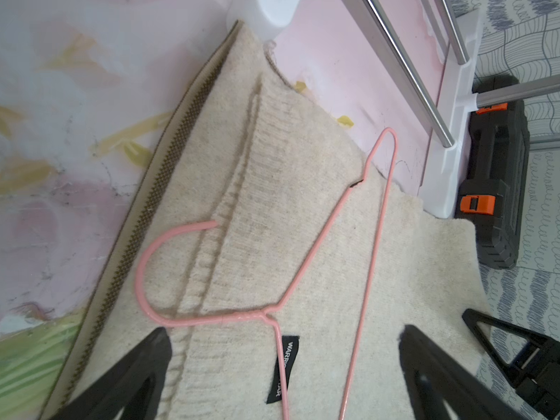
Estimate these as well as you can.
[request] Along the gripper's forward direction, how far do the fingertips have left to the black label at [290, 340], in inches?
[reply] roughly 2.6 in
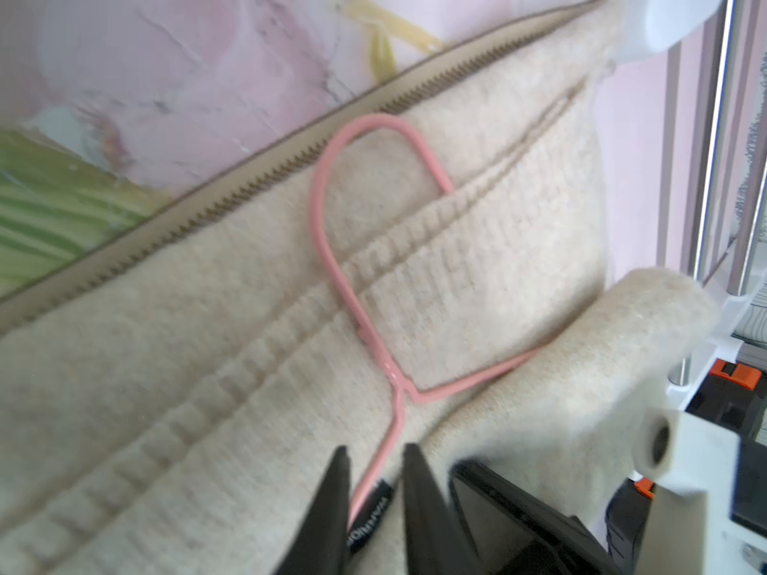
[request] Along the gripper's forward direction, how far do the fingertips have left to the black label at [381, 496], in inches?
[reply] roughly 0.9 in
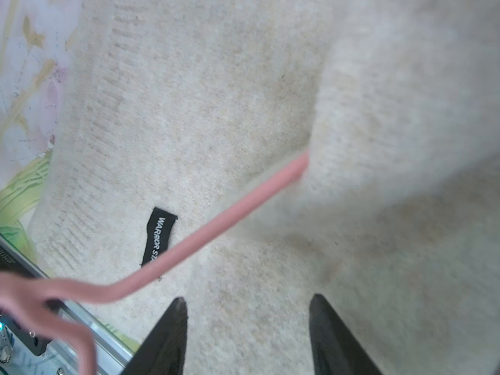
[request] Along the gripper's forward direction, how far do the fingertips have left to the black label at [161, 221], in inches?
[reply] roughly 3.2 in
